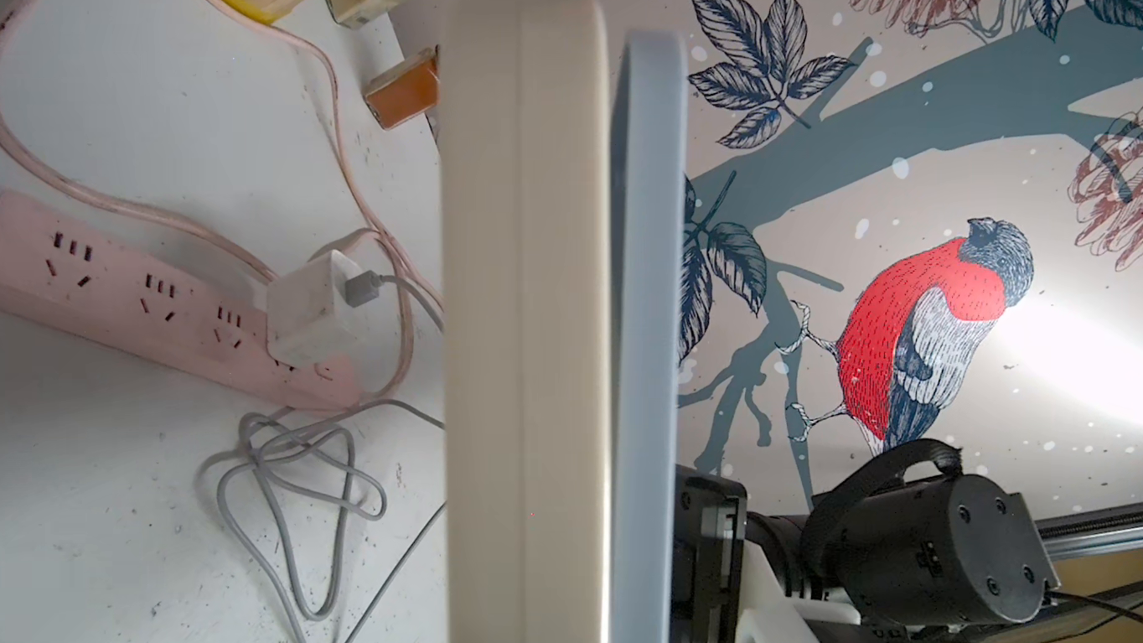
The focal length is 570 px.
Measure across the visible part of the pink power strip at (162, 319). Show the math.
Actual size ≈ 4.9 cm
Endpoints: (149, 359), (179, 269)
Size in pixels = √((179 − 149)² + (359 − 269)²) = 95 px
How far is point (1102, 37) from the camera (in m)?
0.618
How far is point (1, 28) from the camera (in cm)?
28.7
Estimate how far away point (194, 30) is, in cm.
41.4
